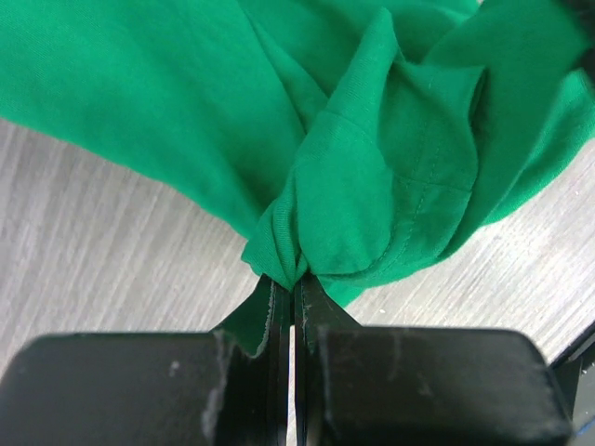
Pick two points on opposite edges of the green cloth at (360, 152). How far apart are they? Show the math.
True size ~ 19.4 cm
Opposite edges: (94, 152), (576, 152)
Size in pixels = 576 - 94 = 482 px
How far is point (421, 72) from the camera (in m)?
0.126
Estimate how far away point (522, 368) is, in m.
0.032
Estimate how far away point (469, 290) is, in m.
0.249
